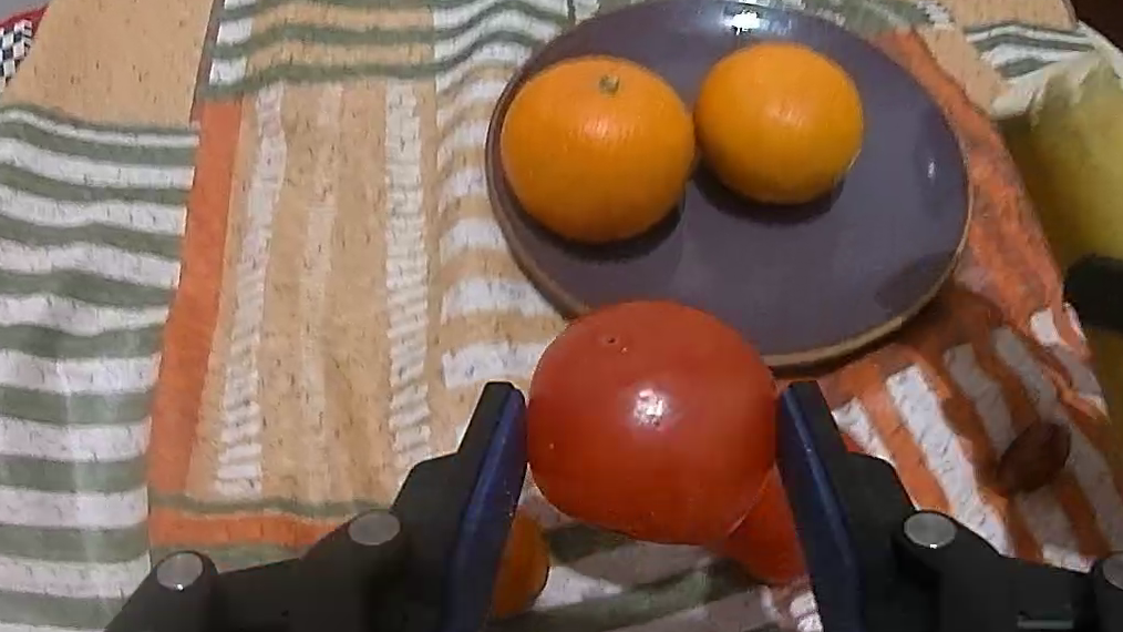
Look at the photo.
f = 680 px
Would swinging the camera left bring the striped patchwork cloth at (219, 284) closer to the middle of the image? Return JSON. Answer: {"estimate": "yes"}
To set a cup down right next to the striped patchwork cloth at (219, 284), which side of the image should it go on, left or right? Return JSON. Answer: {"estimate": "left"}
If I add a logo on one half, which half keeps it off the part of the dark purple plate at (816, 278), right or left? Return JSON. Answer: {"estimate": "left"}
